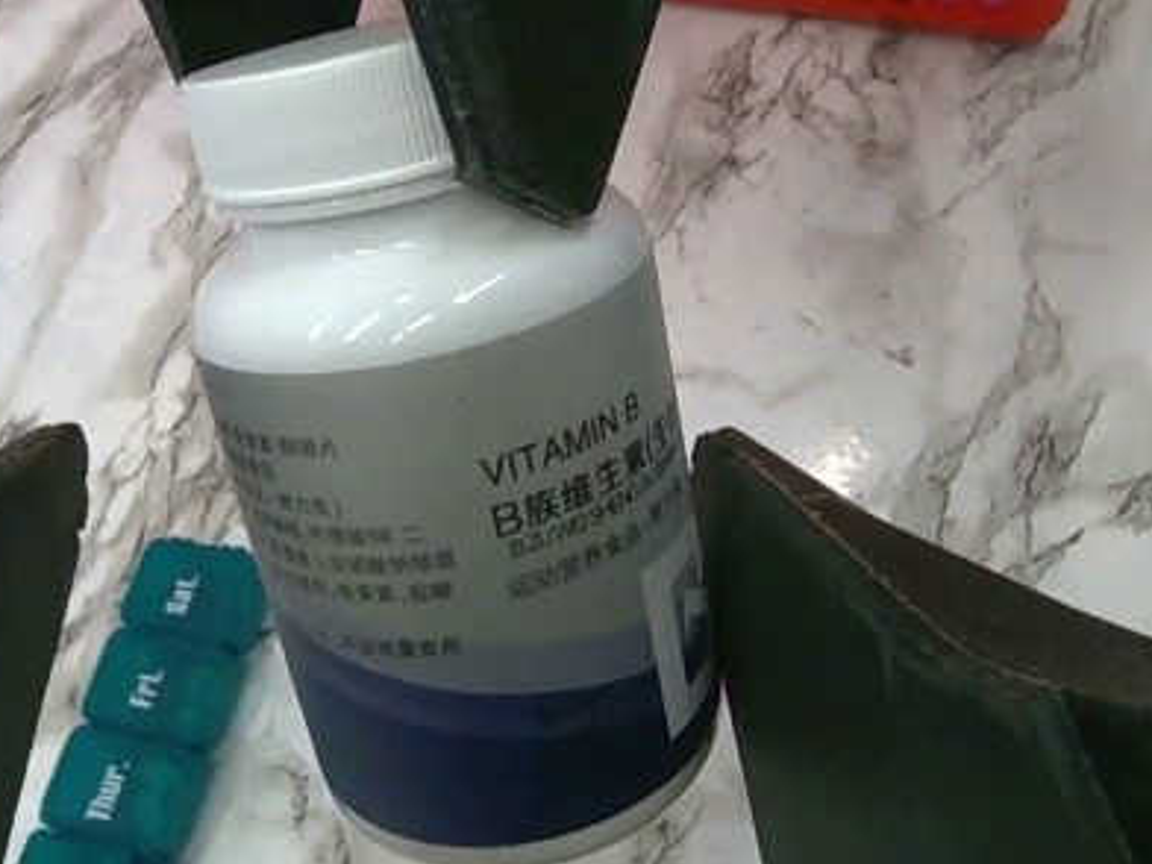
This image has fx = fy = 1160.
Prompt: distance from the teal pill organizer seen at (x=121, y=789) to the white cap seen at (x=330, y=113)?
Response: around 26 centimetres

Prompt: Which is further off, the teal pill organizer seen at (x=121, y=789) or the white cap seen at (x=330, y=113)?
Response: the teal pill organizer

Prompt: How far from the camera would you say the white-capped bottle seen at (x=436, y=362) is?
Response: around 10 centimetres

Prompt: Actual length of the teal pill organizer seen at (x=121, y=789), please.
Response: around 4 centimetres

